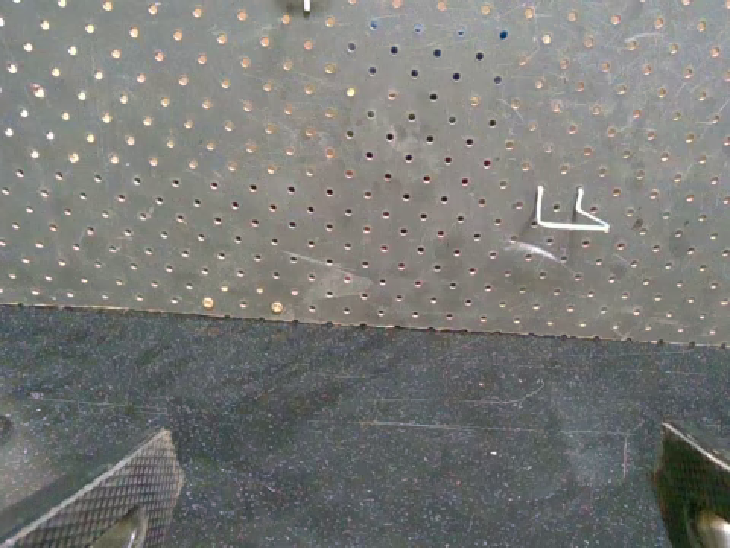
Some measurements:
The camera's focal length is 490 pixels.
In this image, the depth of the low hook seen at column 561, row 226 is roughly 329 millimeters.
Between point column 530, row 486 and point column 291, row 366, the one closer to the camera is point column 530, row 486.
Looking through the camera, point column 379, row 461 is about 274 millimeters away.
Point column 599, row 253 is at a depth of 340 millimeters.
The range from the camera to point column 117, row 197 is 351 millimeters.
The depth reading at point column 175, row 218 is 355 millimeters.
